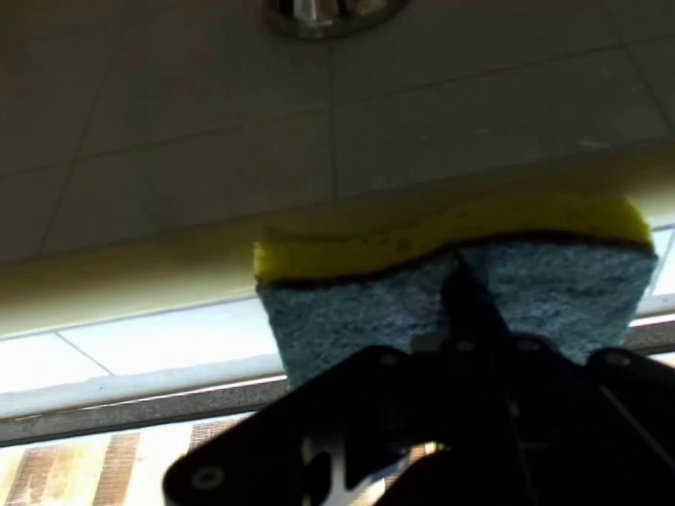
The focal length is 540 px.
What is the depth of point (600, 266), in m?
0.159
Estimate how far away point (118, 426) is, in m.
0.352
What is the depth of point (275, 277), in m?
0.158
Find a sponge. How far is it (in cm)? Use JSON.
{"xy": [557, 248], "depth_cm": 15.4}
